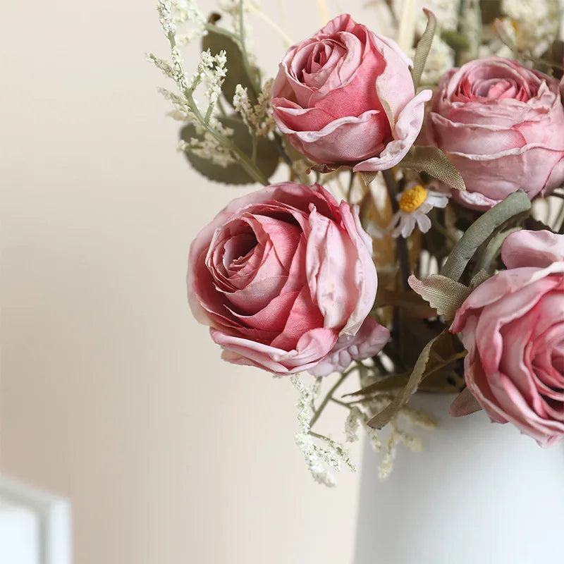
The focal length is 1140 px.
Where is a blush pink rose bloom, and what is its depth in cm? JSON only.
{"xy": [286, 281], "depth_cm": 33.1}
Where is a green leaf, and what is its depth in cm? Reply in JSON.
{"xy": [233, 168], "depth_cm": 42.0}
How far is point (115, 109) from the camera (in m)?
0.525
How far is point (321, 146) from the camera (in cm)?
34.1
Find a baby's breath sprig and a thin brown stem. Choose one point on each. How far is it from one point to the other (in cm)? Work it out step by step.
Baby's breath sprig: pixel (355, 419), depth: about 37.9 cm
Thin brown stem: pixel (400, 238), depth: about 38.9 cm
Gap across the image: about 6.3 cm
Depth gap = 38.9 - 37.9 = 1.0 cm
Total distance = sqrt(gap across the image^2 + depth gap^2) = sqrt(6.3^2 + 1.0^2) = 6.4 cm
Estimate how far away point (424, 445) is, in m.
0.391
